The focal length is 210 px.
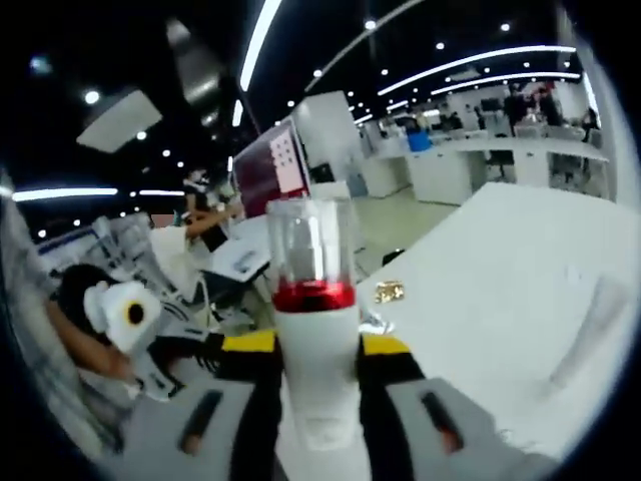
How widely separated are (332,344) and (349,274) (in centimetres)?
3.2

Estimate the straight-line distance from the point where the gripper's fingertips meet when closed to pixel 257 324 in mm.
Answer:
1743

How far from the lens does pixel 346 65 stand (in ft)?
9.945

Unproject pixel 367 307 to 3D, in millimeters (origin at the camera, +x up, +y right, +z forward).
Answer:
(-143, 97, 417)

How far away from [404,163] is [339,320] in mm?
3942

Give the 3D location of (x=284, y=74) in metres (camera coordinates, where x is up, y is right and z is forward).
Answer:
(2.879, -0.632, 2.814)

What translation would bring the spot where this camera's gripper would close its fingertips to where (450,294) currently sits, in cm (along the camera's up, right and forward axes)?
(-5.3, 24.2, 21.8)

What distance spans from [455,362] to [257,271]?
0.361 meters

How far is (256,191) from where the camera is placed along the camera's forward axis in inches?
24.04

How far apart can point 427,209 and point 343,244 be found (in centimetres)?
279.7

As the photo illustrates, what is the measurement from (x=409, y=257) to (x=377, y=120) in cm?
544.0

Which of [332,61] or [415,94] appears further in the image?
[415,94]

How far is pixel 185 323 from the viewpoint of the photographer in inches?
7.32

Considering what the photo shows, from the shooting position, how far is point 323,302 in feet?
0.270

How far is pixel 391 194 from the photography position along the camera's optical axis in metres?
3.585

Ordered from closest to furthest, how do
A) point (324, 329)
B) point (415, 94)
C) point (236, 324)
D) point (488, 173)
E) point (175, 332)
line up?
point (324, 329) → point (175, 332) → point (236, 324) → point (488, 173) → point (415, 94)

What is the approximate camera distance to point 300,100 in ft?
13.500

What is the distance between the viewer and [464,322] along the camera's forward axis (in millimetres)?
274

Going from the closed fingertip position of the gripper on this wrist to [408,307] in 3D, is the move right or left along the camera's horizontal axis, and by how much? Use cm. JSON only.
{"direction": "right", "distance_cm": 15.8}

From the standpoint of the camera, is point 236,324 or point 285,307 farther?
point 236,324

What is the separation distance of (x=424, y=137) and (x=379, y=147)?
0.899m

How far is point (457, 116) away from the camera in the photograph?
377.3cm

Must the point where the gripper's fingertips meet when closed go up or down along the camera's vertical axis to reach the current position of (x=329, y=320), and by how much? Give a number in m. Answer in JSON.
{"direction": "up", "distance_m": 0.022}

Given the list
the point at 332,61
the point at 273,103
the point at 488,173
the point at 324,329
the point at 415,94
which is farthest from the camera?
the point at 415,94

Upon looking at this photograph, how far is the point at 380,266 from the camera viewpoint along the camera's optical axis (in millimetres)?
1834

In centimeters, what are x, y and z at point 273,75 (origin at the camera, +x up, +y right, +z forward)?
(279.0, -80.5, 272.5)

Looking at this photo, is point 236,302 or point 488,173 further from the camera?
point 488,173
